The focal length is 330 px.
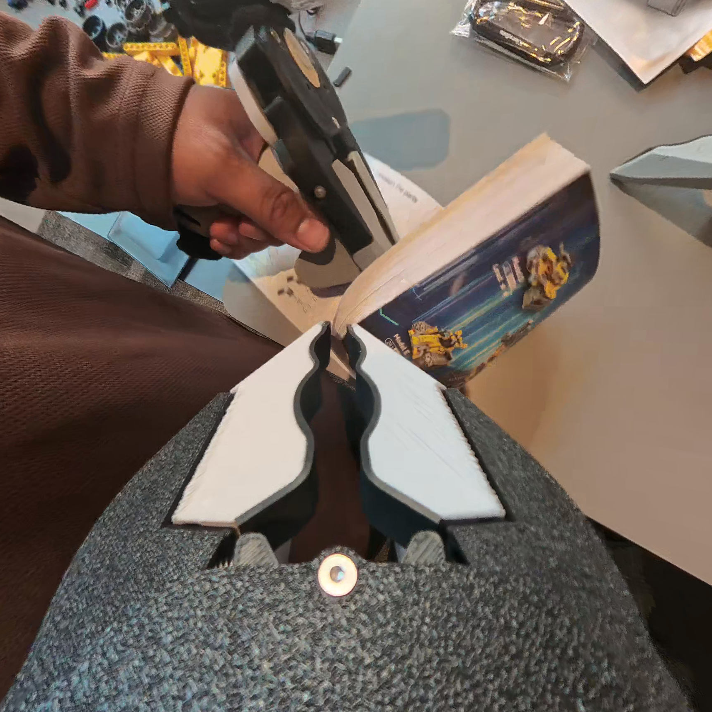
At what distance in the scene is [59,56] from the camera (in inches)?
5.52

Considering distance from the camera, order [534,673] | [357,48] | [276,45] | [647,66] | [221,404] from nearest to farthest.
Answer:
1. [534,673]
2. [221,404]
3. [276,45]
4. [647,66]
5. [357,48]

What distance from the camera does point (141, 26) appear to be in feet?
1.252

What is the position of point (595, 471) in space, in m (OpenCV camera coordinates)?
(0.150, 0.073, 0.218)

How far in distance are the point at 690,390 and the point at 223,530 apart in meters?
0.273

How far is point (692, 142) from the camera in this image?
0.623 feet

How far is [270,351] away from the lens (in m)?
0.250

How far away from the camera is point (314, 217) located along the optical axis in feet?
0.564

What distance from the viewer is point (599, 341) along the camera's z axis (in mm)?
223

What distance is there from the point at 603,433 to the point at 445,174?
20.4 cm

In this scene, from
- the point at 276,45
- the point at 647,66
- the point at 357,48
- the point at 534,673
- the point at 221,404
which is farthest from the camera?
the point at 357,48

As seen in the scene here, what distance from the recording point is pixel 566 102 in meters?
0.236

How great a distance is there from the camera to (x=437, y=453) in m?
0.078

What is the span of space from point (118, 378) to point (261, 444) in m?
0.110

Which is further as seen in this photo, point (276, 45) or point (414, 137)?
point (414, 137)

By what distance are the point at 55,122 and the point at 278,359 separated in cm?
15.7

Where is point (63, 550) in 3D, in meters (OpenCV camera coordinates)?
(-0.104, 0.069, 0.112)

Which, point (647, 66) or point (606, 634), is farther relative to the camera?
point (647, 66)

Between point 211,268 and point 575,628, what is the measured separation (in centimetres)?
39.7

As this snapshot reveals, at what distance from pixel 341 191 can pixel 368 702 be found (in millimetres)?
166

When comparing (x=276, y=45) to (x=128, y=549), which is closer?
(x=128, y=549)

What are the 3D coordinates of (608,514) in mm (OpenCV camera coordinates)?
(156, 100, 215)

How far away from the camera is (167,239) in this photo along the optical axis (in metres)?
0.370
